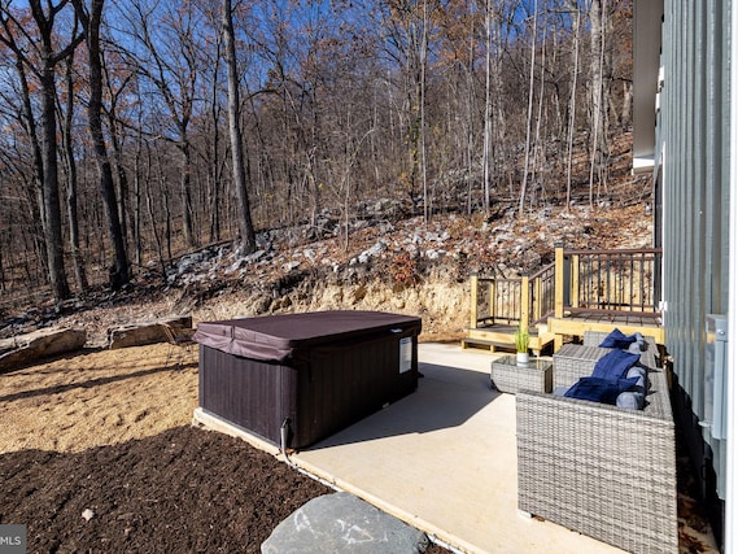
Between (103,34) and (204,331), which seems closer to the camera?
(204,331)

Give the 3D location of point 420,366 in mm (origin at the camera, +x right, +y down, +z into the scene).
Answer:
(683, 1196, 5361)

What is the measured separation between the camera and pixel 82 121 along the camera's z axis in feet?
46.8

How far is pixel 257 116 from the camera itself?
55.2ft

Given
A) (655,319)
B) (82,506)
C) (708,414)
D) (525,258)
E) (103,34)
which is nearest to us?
(708,414)

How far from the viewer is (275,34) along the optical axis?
14098mm

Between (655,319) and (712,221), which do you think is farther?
(655,319)

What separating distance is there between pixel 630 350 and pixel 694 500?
4.49 feet

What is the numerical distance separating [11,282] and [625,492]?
828 inches

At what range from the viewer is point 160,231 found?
65.0 ft

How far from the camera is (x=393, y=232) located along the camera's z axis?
1048cm

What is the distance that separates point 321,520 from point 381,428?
126 centimetres

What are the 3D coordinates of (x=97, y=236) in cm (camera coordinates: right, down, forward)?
(-1221, -181, 1740)

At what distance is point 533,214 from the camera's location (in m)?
9.82

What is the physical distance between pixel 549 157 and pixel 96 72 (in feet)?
44.2

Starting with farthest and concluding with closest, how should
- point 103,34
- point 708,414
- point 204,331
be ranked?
point 103,34, point 204,331, point 708,414

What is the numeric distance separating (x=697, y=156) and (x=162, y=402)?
192 inches

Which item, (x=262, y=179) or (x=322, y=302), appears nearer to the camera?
(x=322, y=302)

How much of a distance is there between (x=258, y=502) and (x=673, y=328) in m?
3.63

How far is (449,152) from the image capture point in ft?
42.4

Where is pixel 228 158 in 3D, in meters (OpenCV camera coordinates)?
(-6.50, -5.45, 18.16)

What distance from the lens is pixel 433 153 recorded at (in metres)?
12.6

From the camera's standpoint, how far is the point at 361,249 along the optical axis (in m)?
9.85
